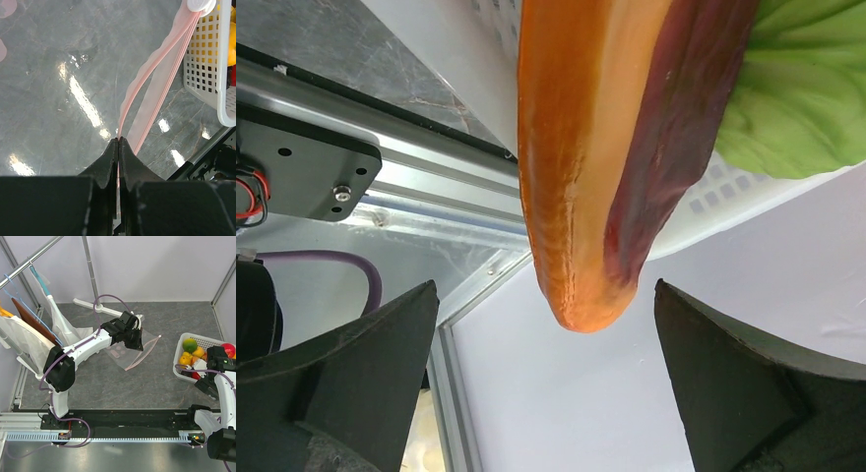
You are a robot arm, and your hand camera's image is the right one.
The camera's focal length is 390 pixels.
Say whether the green cabbage near 807,89 is left of the gripper. No
Depth estimate for the green cabbage near 807,89, please. Answer in a sentence. The green cabbage near 807,89 lies at roughly 115 millimeters from the camera.
